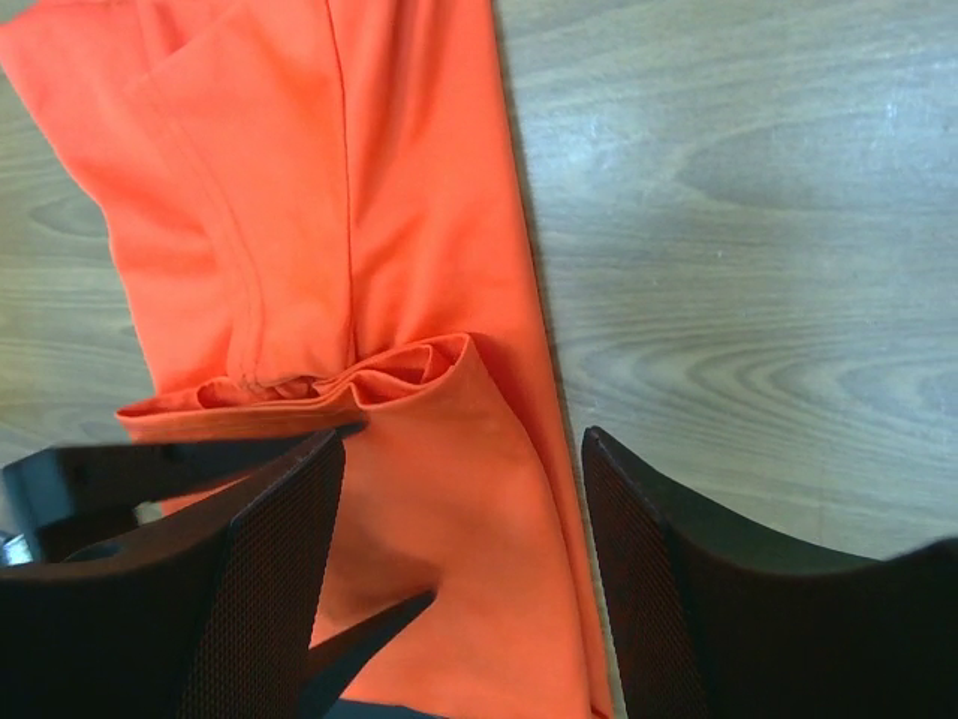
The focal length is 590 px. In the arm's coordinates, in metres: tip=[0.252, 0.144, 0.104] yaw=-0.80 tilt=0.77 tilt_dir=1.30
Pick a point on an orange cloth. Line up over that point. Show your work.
Orange cloth: at (294, 164)
Going straight down, the gripper lands at: (569, 365)
Offset right in the picture ≈ -0.123 m
Offset up in the picture ≈ 0.080 m
Picture right, in the arm's axes = (cos(yaw), sin(yaw)) = (cos(-0.80), sin(-0.80)) = (0.697, -0.717)
Picture up, in the arm's axes = (-sin(yaw), cos(yaw)) = (0.717, 0.697)
Move = offset right × picture right + offset up × picture up = -0.123 × (0.697, -0.717) + 0.080 × (0.717, 0.697) = (-0.028, 0.144) m
Target = tip + move = (0.252, 0.144) + (-0.028, 0.144) = (0.224, 0.288) m
Distance to move = √((-0.028)² + 0.144²) = 0.147 m
Lined up before the move (within 0.02 m)? 0.147 ≥ 0.02, so no
